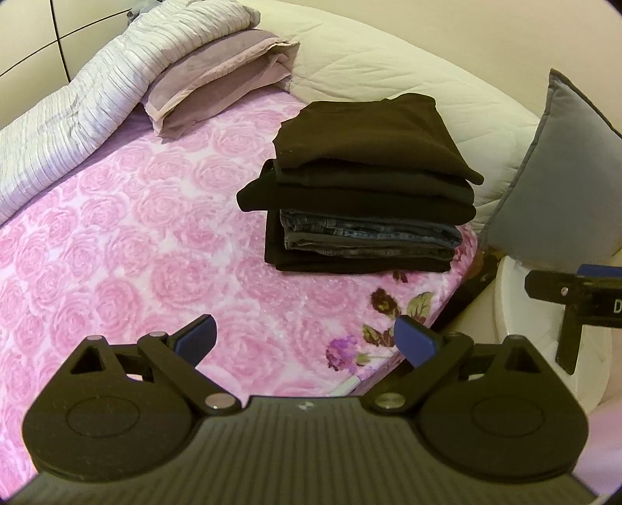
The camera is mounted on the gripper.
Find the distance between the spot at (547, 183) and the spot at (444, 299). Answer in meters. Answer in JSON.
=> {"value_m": 0.301}
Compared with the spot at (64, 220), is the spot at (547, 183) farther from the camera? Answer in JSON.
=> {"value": false}
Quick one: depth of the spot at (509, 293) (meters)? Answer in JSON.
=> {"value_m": 0.453}
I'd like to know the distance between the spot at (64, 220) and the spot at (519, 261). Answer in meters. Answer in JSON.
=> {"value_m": 1.001}
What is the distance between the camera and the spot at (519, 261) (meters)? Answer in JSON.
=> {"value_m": 0.490}
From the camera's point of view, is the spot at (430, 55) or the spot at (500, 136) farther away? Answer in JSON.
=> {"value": "spot at (430, 55)"}
